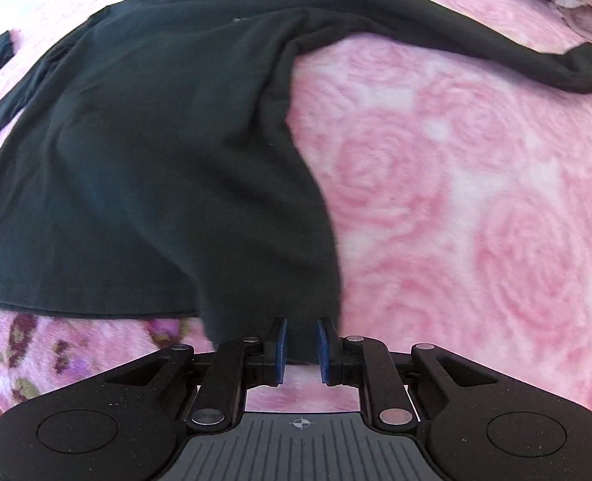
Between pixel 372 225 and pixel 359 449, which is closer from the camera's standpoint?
pixel 359 449

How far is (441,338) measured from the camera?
17.6cm

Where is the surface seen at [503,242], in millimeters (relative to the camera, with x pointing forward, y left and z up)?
(190, -145, -1)

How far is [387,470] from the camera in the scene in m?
0.040

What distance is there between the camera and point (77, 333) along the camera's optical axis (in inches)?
7.80

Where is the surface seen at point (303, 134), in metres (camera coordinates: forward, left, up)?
(0.236, -0.006, 0.081)

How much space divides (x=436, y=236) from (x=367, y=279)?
0.183 feet

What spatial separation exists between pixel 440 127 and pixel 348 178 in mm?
92

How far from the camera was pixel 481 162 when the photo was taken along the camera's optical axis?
212 millimetres

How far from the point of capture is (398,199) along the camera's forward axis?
0.211 meters

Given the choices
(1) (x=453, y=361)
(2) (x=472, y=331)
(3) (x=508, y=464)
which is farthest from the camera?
(2) (x=472, y=331)

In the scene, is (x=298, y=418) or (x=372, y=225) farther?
(x=372, y=225)

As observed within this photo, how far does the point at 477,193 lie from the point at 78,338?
32.3 centimetres

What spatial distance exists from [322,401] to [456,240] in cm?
13.4

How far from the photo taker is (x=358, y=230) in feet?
0.680

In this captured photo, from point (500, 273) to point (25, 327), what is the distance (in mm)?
393

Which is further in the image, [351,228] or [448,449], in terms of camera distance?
[351,228]

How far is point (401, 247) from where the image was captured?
7.86 inches

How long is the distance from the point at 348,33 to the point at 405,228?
207mm

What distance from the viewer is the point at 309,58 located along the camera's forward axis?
26.2 cm

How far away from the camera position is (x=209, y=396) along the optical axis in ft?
0.197

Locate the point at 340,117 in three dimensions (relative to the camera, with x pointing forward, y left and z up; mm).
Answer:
(238, -36, 97)

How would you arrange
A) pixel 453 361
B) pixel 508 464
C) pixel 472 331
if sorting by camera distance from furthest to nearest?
1. pixel 472 331
2. pixel 453 361
3. pixel 508 464
